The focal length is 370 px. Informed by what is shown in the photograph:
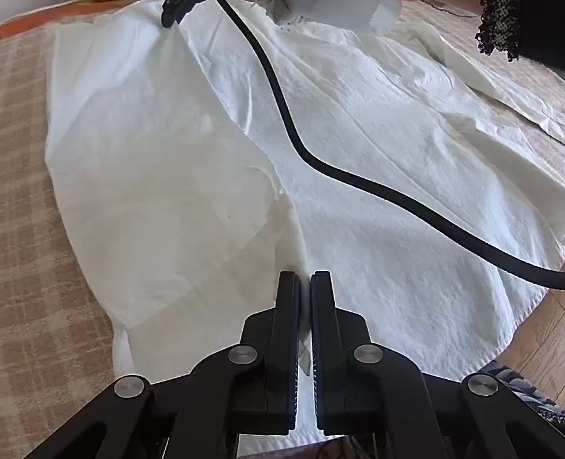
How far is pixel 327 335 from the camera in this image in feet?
0.299

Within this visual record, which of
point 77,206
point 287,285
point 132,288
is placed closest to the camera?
point 287,285

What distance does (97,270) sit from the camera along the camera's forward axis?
0.189m

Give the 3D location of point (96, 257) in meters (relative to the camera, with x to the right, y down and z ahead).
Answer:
(-0.107, 0.018, 0.193)

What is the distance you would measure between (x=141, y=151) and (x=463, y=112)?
331 millimetres

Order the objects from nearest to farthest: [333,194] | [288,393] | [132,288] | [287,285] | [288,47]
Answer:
1. [288,393]
2. [287,285]
3. [132,288]
4. [333,194]
5. [288,47]

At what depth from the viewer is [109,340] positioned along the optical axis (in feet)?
0.567

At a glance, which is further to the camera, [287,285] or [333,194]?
[333,194]

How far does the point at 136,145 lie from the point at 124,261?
9.9 cm

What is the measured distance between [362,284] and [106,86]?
0.269m

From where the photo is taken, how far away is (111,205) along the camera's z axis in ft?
0.706

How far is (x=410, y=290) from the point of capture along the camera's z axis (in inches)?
8.43

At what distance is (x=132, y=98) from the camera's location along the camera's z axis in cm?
28.0

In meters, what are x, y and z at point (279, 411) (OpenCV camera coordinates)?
(-0.001, 0.038, 0.070)

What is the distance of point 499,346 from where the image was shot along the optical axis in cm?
20.0

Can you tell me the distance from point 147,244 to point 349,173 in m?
0.154

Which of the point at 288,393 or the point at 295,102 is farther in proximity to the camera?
the point at 295,102

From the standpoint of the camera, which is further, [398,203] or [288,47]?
[288,47]

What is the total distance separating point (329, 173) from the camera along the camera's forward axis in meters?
0.267

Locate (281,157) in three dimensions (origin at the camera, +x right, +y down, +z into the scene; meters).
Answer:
(-0.001, -0.054, 0.271)

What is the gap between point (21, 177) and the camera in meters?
0.223

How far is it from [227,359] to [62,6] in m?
0.677

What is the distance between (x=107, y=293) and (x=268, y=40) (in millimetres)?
334
